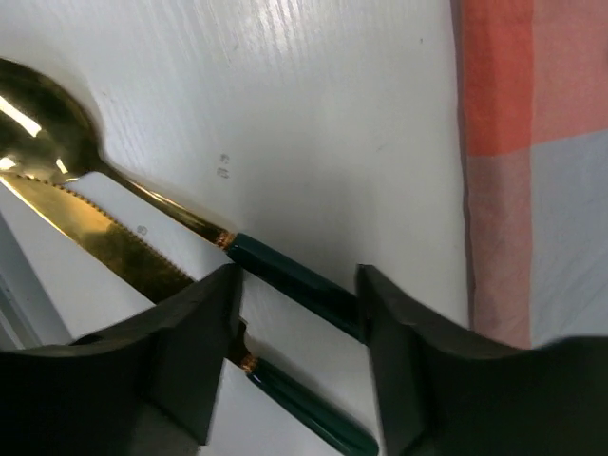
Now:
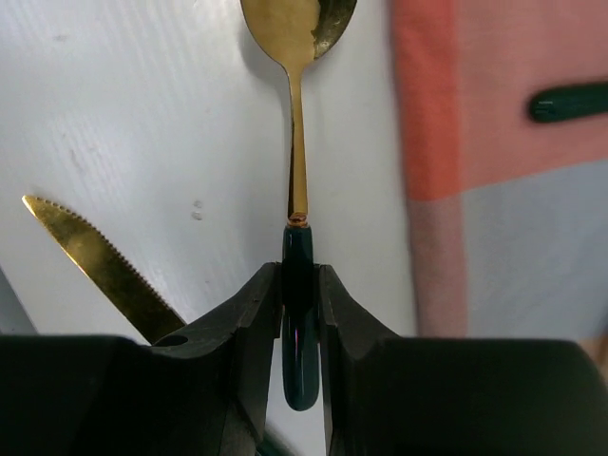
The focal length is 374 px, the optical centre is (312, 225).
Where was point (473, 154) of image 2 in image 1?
[550, 98]
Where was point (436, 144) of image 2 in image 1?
[506, 86]
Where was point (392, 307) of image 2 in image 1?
[445, 281]
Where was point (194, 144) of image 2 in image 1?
[219, 87]
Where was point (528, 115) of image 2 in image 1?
out of view
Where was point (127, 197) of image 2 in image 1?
[144, 150]
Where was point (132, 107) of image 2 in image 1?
[148, 42]
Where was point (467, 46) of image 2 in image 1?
out of view
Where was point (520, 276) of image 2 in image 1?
[596, 248]
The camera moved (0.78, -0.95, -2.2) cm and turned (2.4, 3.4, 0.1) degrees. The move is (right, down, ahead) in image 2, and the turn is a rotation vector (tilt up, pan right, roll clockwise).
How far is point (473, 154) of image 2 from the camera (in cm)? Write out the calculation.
Match in image 1: (550, 98)
Lens distortion: small
With the camera's turn undone = (550, 98) rotated by (-2.4, -3.4, -0.1) degrees = (517, 119)
Parallax in x = 517 - 473 = 44 px
Pixels from centre = 517 - 312 = 205 px
Depth = (focal length * move right - pixels from centre * move ahead) / parallax = (374 * 0.78 - 205 * (-2.2)) / 44 = (291.72 - (-451)) / 44 = 742.72 / 44 = 16.9 cm
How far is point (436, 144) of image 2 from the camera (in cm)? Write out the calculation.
Match in image 1: (506, 86)
Lens distortion: small
With the camera's turn undone = (506, 86) rotated by (-2.4, -3.4, -0.1) degrees = (476, 107)
Parallax in x = 476 - 436 = 40 px
Pixels from centre = 476 - 312 = 164 px
Depth = (focal length * move right - pixels from centre * move ahead) / parallax = (374 * 0.78 - 164 * (-2.2)) / 40 = (291.72 - (-360.8)) / 40 = 652.52 / 40 = 16.3 cm
